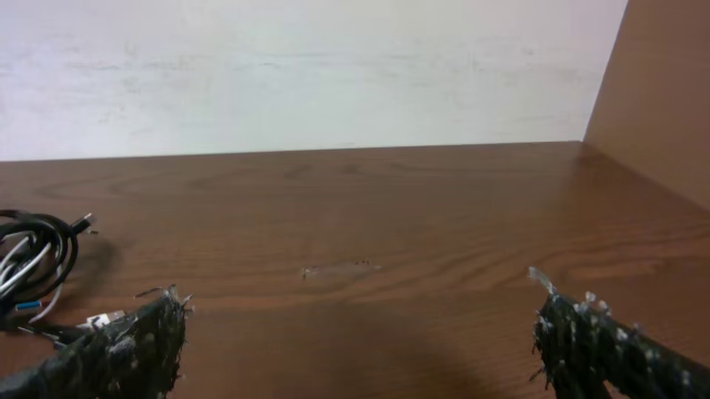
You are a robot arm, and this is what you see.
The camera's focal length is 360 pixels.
I'm trying to figure out how much farther back the surface at (647, 106) is than the surface at (98, 384). Any idea? [centimetres] A rough figure will do. Reply in plain English.
Answer:
Estimated 49 cm.
Nearer to camera: the surface at (501, 315), or the surface at (429, 253)? Reply in plain English.
Answer:
The surface at (501, 315), it seems.
For the surface at (458, 327) and the surface at (472, 29), whose distance to the camera is larger? Reply in plain English.
Answer:
The surface at (472, 29) lies farther out.
For this image, determine the depth of the surface at (637, 135). [centimetres] A rough figure will do. Reply in plain English.
Answer:
58 cm.
